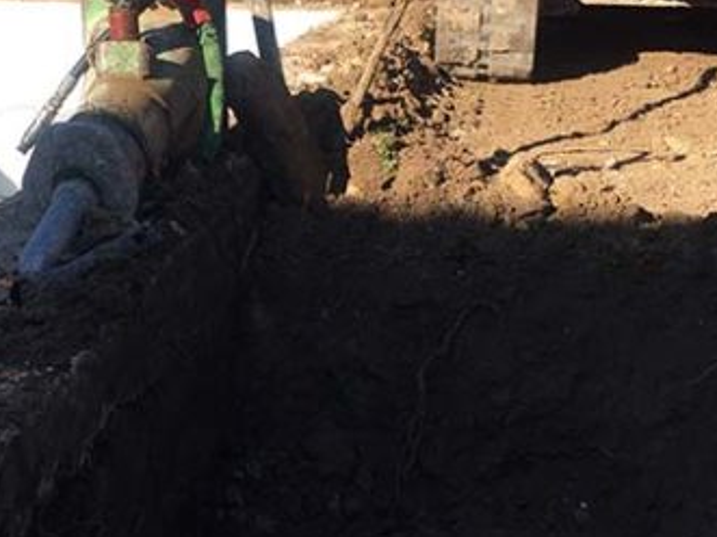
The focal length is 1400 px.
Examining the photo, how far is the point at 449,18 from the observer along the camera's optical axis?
674 centimetres

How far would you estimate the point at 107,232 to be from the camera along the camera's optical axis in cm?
385

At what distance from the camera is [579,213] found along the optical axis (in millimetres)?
4796

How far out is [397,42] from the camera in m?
7.19

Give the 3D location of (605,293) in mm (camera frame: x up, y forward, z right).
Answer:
(-71, 4304, 730)

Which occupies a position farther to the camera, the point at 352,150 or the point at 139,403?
the point at 352,150

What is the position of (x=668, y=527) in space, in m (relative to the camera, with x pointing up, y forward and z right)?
(-0.65, 3.70, 0.78)

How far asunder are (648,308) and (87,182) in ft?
5.44

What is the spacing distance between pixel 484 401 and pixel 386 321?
40 centimetres

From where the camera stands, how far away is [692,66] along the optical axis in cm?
772

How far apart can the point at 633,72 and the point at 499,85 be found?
827mm

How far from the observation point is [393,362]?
4.41m

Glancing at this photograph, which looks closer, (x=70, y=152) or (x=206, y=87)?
(x=70, y=152)

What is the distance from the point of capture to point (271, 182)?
5090 mm

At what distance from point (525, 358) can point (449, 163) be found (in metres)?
1.32

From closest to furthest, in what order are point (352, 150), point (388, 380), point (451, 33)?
point (388, 380) < point (352, 150) < point (451, 33)

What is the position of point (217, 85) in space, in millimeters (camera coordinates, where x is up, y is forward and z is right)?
(622, 4722, -477)

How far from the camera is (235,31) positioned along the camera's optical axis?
8.84 metres

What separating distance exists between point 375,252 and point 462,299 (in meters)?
0.39

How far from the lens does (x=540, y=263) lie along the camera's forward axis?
4.48m

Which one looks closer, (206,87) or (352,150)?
(206,87)

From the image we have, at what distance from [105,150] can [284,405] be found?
45.6 inches

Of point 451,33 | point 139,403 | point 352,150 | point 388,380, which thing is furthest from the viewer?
point 451,33
